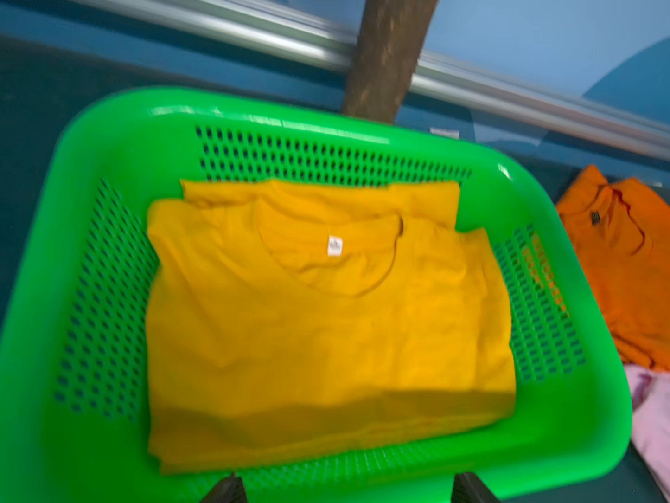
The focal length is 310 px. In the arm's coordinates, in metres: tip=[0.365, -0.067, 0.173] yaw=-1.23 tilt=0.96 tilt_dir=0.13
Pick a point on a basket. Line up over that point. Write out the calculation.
Basket: at (31, 386)
Where the gripper would land: (298, 458)
Error right in the picture ≈ -0.122 m
Error up in the picture ≈ 0.027 m
Picture right, in the arm's axes = (cos(yaw), sin(yaw)) = (cos(-1.23), sin(-1.23)) = (0.334, -0.942)
Picture up, in the arm's axes = (-sin(yaw), cos(yaw)) = (0.942, 0.334)
Move = error right × picture right + error up × picture up = -0.122 × (0.334, -0.942) + 0.027 × (0.942, 0.334) = (-0.015, 0.124) m
New position = tip + move = (0.365, -0.067) + (-0.015, 0.124) = (0.350, 0.057) m
Distance to move = √((-0.015)² + 0.124²) = 0.125 m
Lined up to begin with (within 0.02 m)? 0.125 ≥ 0.02, so no
